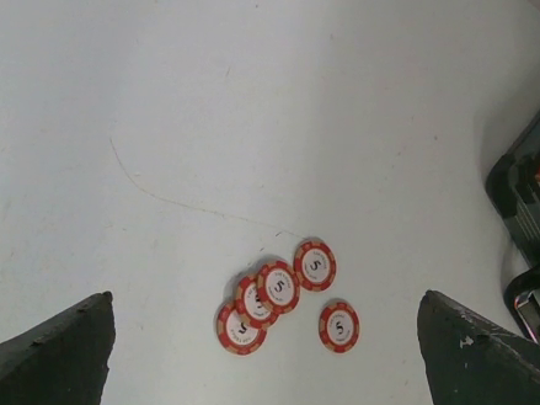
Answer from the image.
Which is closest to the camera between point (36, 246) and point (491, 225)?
Point (36, 246) is the nearer one.
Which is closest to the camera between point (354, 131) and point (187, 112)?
Point (187, 112) is the nearer one.
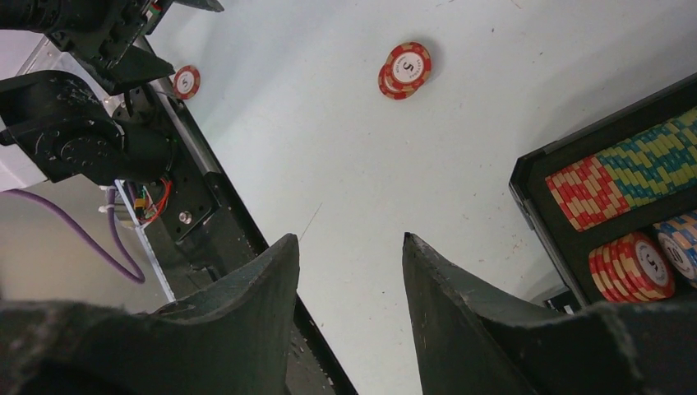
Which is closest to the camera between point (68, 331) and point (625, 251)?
Point (68, 331) is the nearer one.
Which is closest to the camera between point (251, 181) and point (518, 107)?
Point (518, 107) is the nearer one.
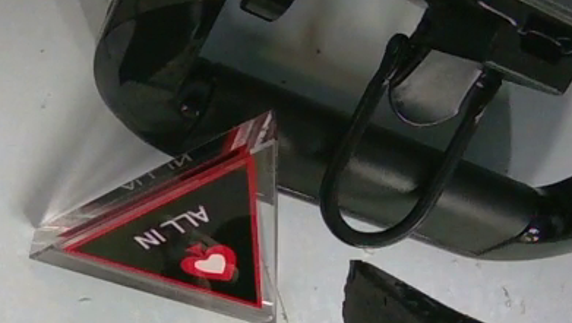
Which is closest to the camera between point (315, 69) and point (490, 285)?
Point (315, 69) is the nearer one.
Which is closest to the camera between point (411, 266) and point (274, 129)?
Point (274, 129) is the nearer one.
